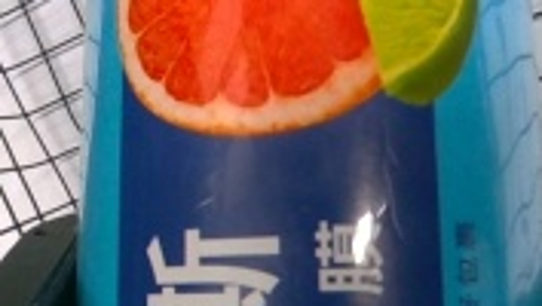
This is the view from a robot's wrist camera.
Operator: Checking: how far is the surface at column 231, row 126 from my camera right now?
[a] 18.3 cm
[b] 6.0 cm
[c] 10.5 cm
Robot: b
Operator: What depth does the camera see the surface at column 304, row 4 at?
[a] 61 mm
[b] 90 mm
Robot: a
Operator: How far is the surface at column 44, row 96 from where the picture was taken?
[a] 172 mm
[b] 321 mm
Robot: a
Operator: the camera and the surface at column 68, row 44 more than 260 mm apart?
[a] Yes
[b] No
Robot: b
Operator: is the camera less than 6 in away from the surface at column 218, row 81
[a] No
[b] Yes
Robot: b
